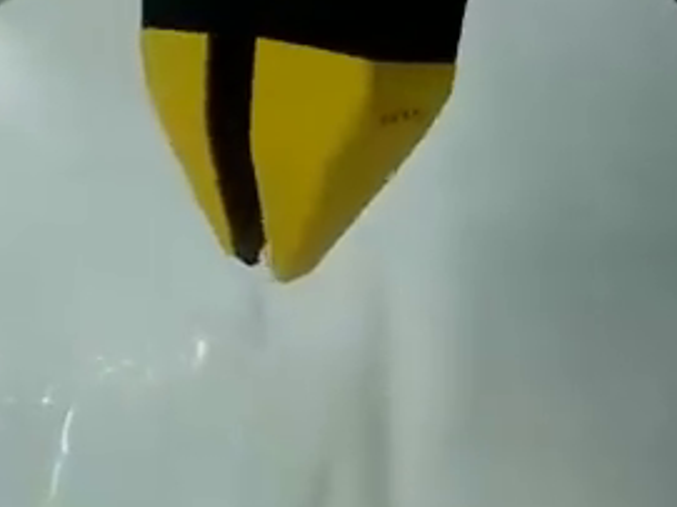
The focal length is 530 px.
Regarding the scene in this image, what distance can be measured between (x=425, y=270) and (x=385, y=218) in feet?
0.093

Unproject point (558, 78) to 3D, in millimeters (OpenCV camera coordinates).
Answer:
(97, -78, 208)

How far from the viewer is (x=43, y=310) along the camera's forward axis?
24.5cm

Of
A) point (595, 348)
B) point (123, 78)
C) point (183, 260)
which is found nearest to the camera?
point (595, 348)

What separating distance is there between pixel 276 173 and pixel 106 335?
0.536 feet

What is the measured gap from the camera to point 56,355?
22.3 cm

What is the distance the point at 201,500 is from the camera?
162 millimetres

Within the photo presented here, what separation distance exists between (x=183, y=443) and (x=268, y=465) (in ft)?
0.120

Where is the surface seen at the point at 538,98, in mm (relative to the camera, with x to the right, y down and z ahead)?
(85, -67, 206)

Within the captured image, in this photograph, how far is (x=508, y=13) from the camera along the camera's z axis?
0.241 metres

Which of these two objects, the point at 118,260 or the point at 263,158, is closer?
the point at 263,158

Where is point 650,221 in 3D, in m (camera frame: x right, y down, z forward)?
(0.110, -0.016, 0.162)

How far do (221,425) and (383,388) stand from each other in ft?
0.195

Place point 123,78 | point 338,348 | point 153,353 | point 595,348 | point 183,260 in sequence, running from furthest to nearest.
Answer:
point 123,78 > point 183,260 > point 153,353 > point 338,348 > point 595,348

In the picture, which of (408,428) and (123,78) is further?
(123,78)

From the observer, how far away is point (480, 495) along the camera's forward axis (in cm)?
13.6

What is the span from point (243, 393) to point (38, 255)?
0.174m

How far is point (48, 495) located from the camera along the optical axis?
7.20 inches

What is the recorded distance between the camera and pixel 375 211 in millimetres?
202

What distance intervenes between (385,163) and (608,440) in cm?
10.6

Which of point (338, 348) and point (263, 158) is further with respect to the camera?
point (338, 348)

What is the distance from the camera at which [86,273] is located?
0.246 metres

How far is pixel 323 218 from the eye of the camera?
0.311 feet
